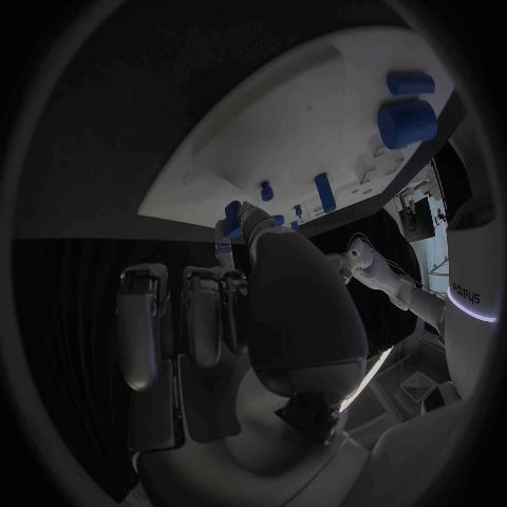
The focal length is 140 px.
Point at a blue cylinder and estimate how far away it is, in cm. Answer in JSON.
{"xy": [327, 201], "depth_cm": 14.3}
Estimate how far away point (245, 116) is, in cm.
6.8
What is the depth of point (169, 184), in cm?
11.9
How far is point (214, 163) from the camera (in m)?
0.10
